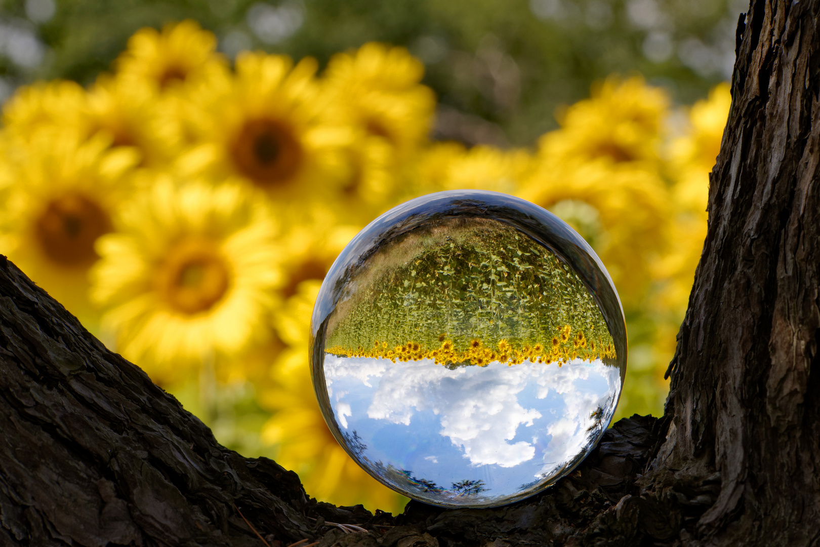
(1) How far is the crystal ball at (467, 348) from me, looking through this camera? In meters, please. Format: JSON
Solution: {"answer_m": 0.22}
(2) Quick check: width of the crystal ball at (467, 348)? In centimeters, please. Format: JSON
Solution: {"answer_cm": 8}
